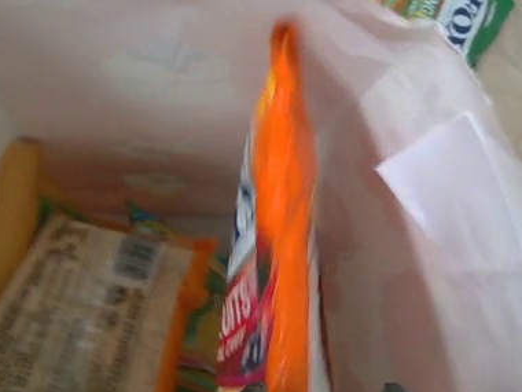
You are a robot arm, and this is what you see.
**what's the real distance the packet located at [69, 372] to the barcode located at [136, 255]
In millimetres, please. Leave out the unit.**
51

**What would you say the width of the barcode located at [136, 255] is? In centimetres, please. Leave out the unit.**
1.6

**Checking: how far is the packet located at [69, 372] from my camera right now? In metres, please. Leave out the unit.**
0.201

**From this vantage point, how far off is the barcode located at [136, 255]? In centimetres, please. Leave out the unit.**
22.4

